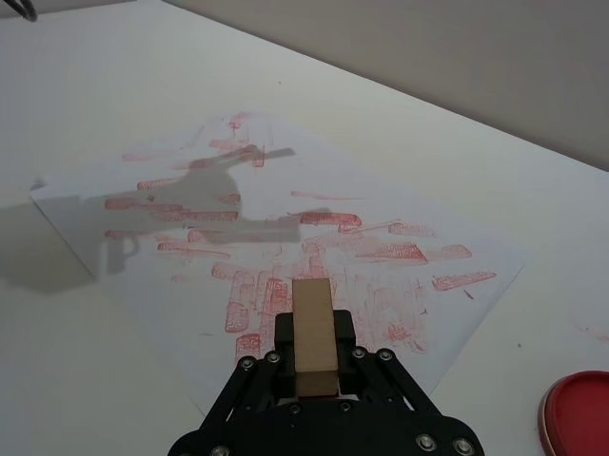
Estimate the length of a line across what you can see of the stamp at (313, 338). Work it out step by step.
Actual size ~ 1.7 cm
Edges: (293, 339), (334, 337)
Apparent size = sqrt((334 - 293)**2 + (339 - 337)**2) = 41 px
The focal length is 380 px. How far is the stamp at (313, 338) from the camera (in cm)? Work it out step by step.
Depth = focal length * actual size / apparent size = 380 * 1.7 / 41 = 15.8 cm
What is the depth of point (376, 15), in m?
0.402
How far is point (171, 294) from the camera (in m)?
0.205
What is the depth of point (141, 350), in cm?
18.0
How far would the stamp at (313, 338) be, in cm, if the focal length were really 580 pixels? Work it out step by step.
Depth = focal length * actual size / apparent size = 580 * 1.7 / 41 = 24.0 cm
